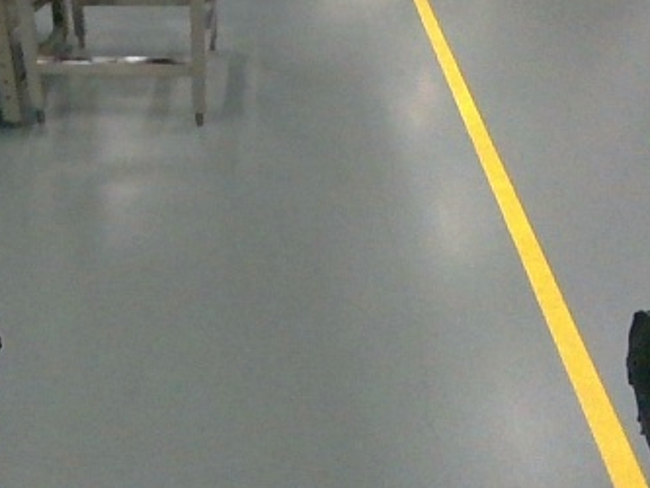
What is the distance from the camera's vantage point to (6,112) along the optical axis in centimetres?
211.1

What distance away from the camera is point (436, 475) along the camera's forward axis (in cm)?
131.8

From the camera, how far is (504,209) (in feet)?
6.47

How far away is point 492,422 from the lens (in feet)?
4.65
